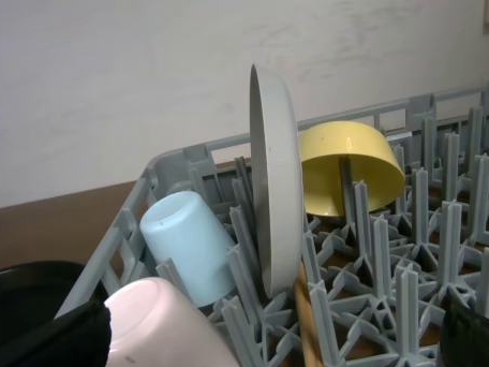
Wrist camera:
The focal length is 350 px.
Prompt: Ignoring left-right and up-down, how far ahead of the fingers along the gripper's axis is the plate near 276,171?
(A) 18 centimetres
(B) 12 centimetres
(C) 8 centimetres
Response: B

